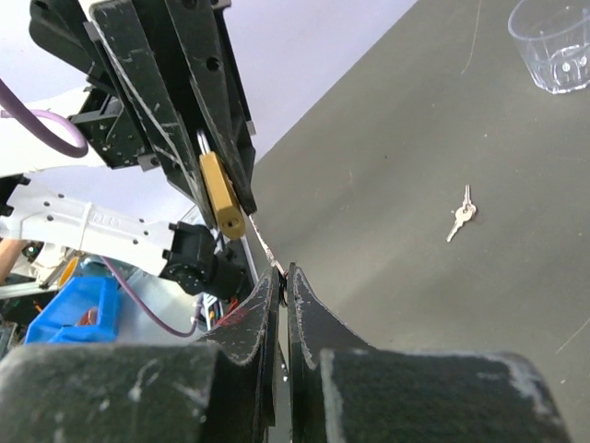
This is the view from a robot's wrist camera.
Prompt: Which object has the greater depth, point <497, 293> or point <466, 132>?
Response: Comparing point <466, 132> and point <497, 293>, the more distant object is point <466, 132>.

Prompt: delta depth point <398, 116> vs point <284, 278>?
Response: Compared with point <284, 278>, point <398, 116> is farther from the lens by 42.2 centimetres.

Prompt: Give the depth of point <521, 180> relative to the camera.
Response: From where the picture was taken, point <521, 180> is about 38.4 centimetres away.

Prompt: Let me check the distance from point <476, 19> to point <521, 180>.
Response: The actual distance between point <476, 19> and point <521, 180> is close to 30.3 centimetres.

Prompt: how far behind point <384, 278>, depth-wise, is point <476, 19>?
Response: The additional distance from the camera to point <476, 19>, beyond point <384, 278>, is 9.7 centimetres.

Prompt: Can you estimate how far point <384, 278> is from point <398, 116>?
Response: The distance from point <398, 116> to point <384, 278> is 26.1 centimetres.

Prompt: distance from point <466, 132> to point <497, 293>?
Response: The Euclidean distance from point <466, 132> to point <497, 293> measures 21.4 centimetres.

